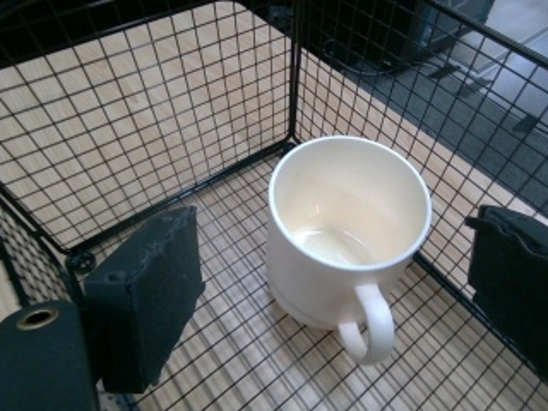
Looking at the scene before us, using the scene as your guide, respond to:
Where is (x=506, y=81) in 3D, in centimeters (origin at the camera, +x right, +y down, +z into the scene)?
(87.4, -46.9, 132.6)

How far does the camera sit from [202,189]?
30.3cm

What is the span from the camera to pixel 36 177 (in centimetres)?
31.5

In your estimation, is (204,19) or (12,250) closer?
(12,250)

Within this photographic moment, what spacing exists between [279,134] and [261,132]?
0.059ft

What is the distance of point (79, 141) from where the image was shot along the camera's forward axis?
0.34 meters

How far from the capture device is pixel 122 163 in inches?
12.82

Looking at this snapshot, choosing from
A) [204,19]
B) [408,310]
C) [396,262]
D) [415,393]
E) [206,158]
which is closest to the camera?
[396,262]

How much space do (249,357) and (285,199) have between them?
0.324 feet

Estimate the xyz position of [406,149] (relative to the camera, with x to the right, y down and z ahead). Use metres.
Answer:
(0.122, -0.051, 0.332)

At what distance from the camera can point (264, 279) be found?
0.847ft

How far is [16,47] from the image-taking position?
1.608ft

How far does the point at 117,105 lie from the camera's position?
14.62 inches

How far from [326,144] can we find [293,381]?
0.459 feet

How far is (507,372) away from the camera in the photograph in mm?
219

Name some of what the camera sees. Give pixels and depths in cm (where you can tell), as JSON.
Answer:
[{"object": "mug", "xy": [345, 232], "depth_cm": 25.4}, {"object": "basket", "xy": [201, 103]}]

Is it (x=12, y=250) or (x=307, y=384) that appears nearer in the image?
(x=12, y=250)

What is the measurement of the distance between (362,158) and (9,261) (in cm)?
17.5
